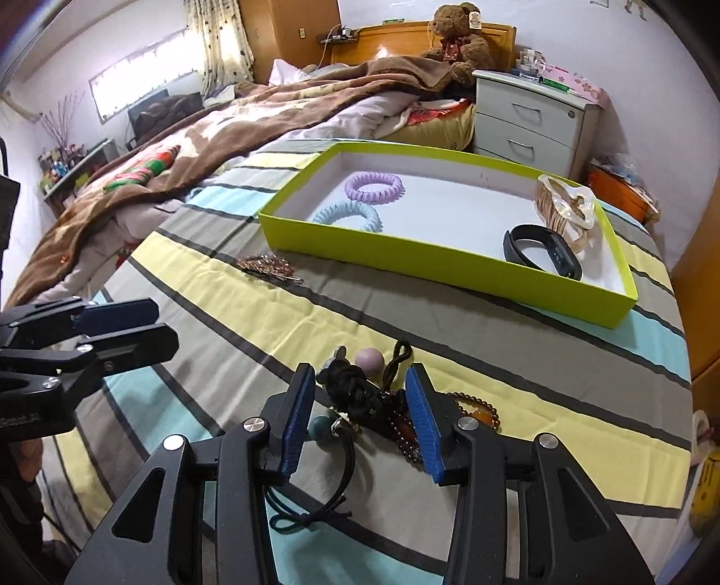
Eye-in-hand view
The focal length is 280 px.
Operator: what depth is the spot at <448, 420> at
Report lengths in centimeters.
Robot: around 7.9 cm
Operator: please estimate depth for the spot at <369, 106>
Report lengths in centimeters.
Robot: around 64.1 cm
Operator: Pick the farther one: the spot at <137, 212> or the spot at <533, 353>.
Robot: the spot at <137, 212>
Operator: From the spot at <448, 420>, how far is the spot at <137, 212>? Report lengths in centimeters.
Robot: around 66.3 cm
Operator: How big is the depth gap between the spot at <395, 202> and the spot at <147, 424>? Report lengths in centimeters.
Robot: around 10.4 cm
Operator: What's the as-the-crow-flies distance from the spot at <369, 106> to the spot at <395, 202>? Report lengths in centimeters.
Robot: around 61.6 cm
